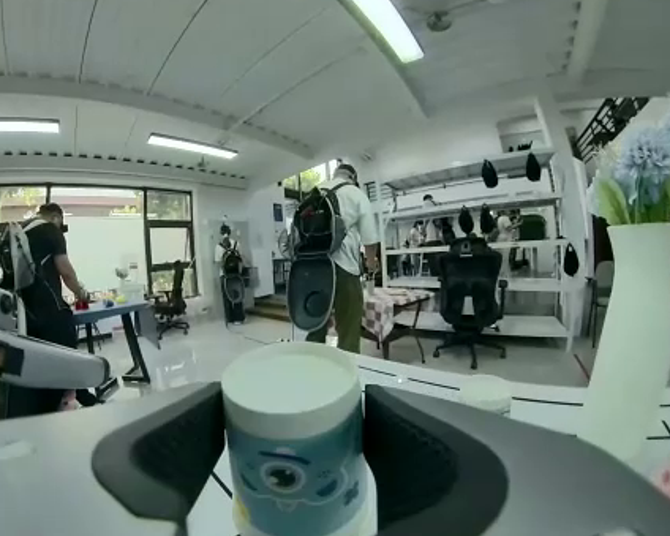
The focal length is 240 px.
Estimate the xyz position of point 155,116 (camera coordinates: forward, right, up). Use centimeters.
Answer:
(198.7, -198.6, 177.4)

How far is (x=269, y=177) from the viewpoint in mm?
4509

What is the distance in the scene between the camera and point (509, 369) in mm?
1703

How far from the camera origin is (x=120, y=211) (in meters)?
3.11

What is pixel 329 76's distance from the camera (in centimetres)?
211.4

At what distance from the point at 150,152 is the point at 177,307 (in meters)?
2.53

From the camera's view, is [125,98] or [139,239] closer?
[125,98]

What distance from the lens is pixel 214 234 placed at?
406.1 cm

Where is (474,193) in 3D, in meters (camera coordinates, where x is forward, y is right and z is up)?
(6.149, 3.894, 2.015)

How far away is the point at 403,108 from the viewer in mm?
2821

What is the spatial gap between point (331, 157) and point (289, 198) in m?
2.33

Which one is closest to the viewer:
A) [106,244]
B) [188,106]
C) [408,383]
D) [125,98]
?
[408,383]

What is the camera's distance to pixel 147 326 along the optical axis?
173.9 cm

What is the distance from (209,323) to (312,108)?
12.165 ft

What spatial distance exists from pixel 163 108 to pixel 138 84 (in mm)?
377

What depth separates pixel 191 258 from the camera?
4229 mm

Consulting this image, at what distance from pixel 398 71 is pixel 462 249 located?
5.912 ft

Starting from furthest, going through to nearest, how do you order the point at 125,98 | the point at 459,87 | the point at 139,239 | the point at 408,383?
the point at 139,239 → the point at 459,87 → the point at 125,98 → the point at 408,383

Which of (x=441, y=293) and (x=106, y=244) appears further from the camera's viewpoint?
(x=106, y=244)

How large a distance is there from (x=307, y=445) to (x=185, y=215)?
16.871 ft

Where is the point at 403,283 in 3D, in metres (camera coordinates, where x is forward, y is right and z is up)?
(2.686, 0.775, -0.176)

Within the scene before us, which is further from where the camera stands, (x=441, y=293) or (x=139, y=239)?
(x=139, y=239)

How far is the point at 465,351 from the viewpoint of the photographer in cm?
214.9
